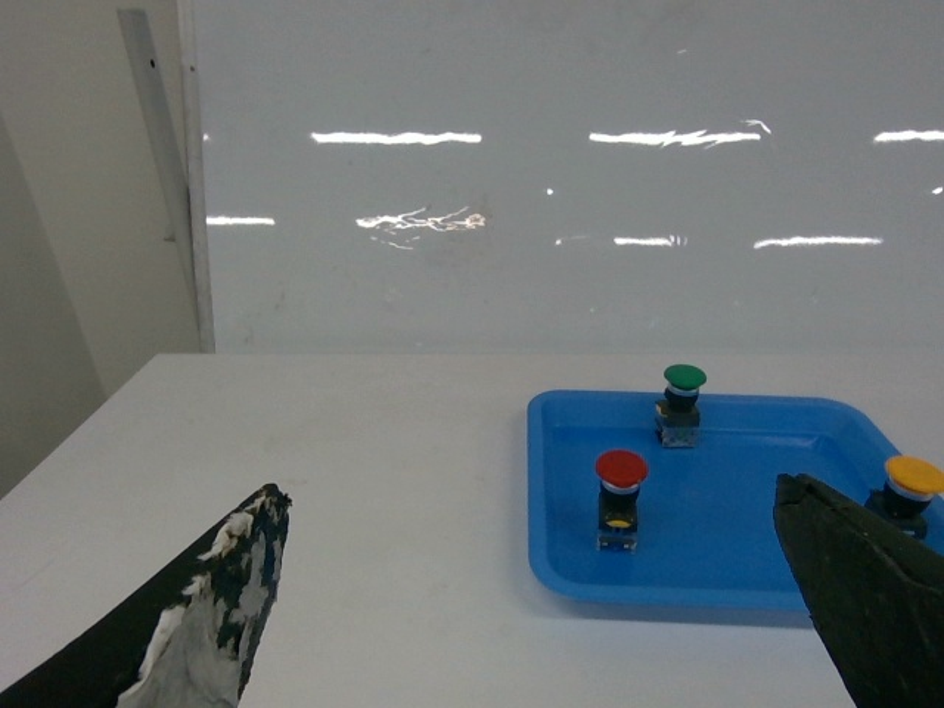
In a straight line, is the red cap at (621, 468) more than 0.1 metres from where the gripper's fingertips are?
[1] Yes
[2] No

[1] Yes

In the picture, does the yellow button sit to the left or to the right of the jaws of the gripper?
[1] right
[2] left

[1] right

